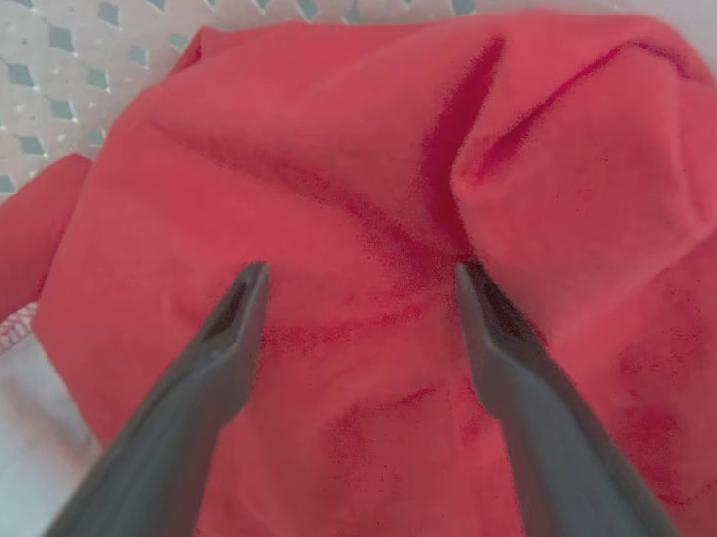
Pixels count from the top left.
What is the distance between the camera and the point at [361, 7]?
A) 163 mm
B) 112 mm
B) 112 mm
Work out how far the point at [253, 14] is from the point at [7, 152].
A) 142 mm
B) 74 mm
B) 74 mm
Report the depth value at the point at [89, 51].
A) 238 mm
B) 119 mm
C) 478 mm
B) 119 mm
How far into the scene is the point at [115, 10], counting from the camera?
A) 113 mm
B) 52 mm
A) 113 mm
